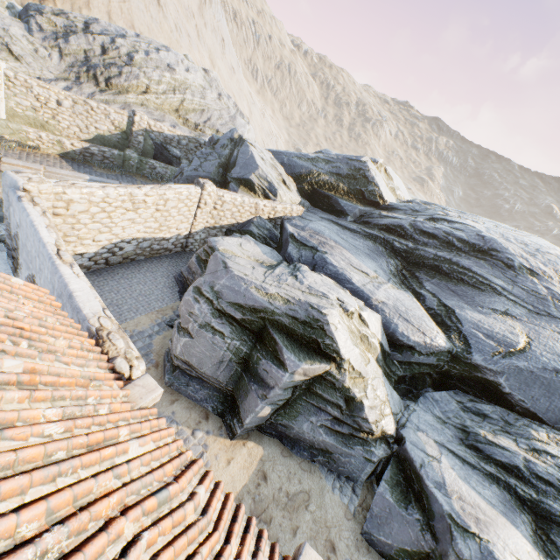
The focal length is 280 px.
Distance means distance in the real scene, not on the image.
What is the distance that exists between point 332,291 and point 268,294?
2332mm

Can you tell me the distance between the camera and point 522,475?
6945mm

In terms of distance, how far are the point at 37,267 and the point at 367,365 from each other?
827cm

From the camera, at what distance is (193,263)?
33.2ft

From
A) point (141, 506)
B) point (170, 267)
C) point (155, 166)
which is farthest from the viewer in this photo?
point (155, 166)

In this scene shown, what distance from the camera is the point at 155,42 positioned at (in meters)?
24.1

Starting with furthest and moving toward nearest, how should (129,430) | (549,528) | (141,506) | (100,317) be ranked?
(549,528) > (100,317) > (129,430) > (141,506)

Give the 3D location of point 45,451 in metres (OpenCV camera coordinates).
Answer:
(-1.70, 1.24, 2.02)

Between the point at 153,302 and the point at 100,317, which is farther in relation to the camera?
the point at 153,302

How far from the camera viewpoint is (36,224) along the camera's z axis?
579cm

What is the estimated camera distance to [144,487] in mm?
2541

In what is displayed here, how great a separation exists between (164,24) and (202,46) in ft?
50.3

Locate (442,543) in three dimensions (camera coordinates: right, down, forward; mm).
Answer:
(3286, 5340, 5668)

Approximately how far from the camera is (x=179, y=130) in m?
19.6

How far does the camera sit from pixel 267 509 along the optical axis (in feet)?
20.3

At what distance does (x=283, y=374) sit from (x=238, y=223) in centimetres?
904

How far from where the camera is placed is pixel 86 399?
3.00m

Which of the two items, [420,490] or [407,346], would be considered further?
[407,346]

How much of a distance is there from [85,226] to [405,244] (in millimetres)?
13284

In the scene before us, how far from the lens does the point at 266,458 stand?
7.05 m

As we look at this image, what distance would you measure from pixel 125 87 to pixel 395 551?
87.9 ft

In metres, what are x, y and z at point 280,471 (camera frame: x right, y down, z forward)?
(0.01, 4.75, 6.95)

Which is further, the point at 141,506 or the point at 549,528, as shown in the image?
the point at 549,528
